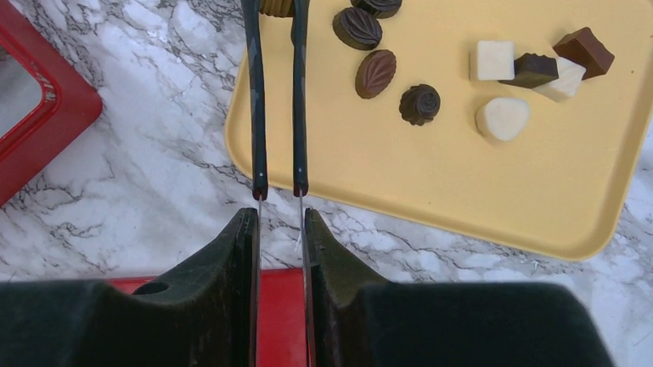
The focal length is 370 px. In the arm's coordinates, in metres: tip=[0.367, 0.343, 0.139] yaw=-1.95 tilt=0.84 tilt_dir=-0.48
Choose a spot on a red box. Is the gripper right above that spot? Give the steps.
Red box: pixel (14, 159)
Where the gripper would land: (270, 189)
Error right in the image ≈ -0.148 m
Error up in the image ≈ 0.025 m
Image right, in the arm's axes = (cos(yaw), sin(yaw)) = (cos(-1.95), sin(-1.95)) = (-0.370, -0.929)
Image up, in the arm's axes = (-sin(yaw), cos(yaw)) = (0.929, -0.370)
Move = error right × image right + error up × image up = -0.148 × (-0.370, -0.929) + 0.025 × (0.929, -0.370) = (0.078, 0.128) m
New position = tip + move = (0.367, 0.343) + (0.078, 0.128) = (0.445, 0.471) m
Length of the move = √(0.078² + 0.128²) = 0.150 m
Lined up (within 0.02 m)? 0.150 ≥ 0.02, so no
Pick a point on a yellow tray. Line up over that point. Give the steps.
Yellow tray: pixel (526, 193)
Where the gripper would land: (270, 189)
Error right in the image ≈ 0.198 m
Error up in the image ≈ -0.006 m
Image right, in the arm's axes = (cos(yaw), sin(yaw)) = (cos(-1.95), sin(-1.95)) = (-0.370, -0.929)
Image up, in the arm's axes = (-sin(yaw), cos(yaw)) = (0.929, -0.370)
Move = error right × image right + error up × image up = 0.198 × (-0.370, -0.929) + (-0.006) × (0.929, -0.370) = (-0.079, -0.182) m
New position = tip + move = (0.367, 0.343) + (-0.079, -0.182) = (0.288, 0.161) m
Length of the move = √((-0.079)² + (-0.182)²) = 0.198 m
Lined up to begin with (within 0.02 m)? 0.198 ≥ 0.02, so no
